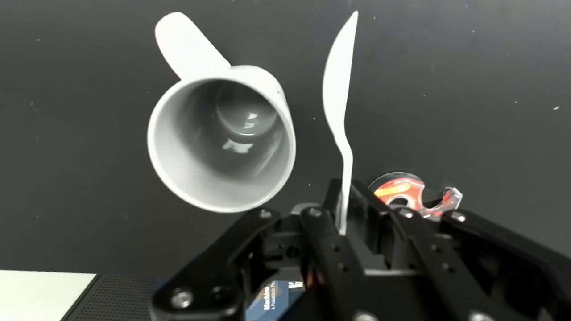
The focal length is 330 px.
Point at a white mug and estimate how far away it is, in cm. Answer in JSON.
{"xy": [221, 136], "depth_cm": 29.4}
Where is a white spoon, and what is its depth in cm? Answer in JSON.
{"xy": [340, 59], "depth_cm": 14.0}
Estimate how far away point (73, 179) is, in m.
0.335
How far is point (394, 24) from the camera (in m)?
0.278
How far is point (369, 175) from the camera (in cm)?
33.0
